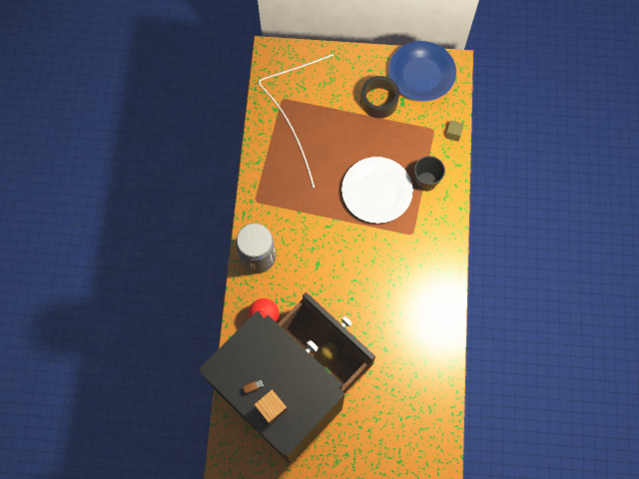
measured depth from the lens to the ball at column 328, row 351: 1.98 m
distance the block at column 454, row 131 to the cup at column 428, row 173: 0.12 m
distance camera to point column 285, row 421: 1.73 m
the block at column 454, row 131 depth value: 2.18 m
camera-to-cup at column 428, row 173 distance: 2.18 m
